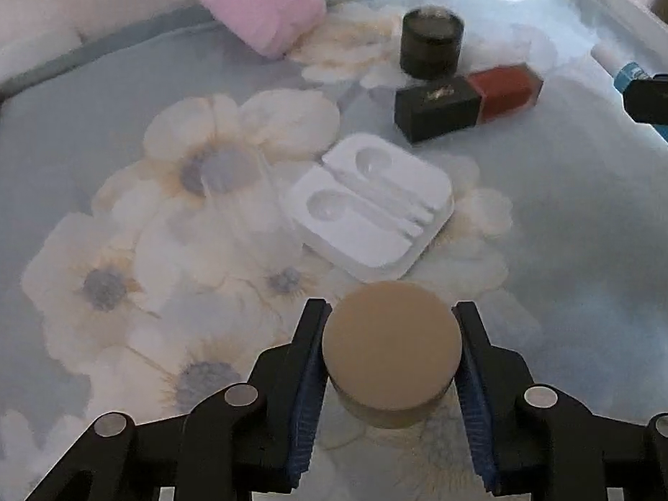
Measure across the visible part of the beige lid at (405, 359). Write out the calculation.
True size ≈ 3.2 cm
Endpoints: (325, 324), (453, 380)
Apparent size = √((453 - 325)² + (380 - 324)²) = 140 px
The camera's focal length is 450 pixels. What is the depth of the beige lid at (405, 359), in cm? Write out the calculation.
Depth = focal length · true size / apparent size = 450 · 3.2 / 140 = 10.3 cm
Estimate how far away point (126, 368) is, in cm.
14.8
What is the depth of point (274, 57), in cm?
25.6
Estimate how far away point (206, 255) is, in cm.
18.1
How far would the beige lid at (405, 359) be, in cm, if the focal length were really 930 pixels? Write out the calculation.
Depth = focal length · true size / apparent size = 930 · 3.2 / 140 = 21.3 cm
